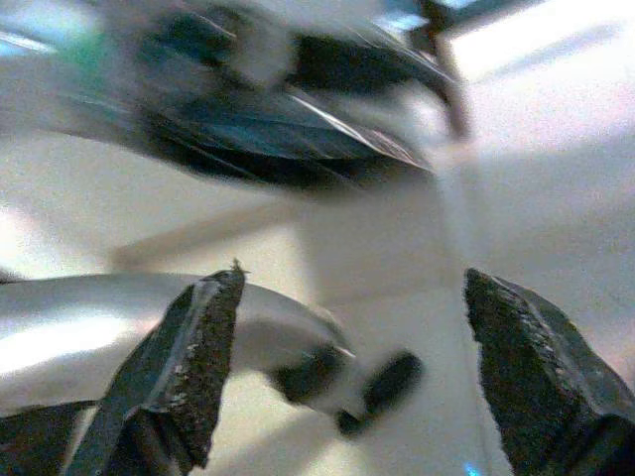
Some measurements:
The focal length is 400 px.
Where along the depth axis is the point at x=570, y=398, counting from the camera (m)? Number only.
0.070
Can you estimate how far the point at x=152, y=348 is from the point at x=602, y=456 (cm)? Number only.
8.5
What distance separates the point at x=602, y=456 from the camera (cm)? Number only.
7.0
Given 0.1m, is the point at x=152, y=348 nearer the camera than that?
yes
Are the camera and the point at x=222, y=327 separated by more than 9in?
no
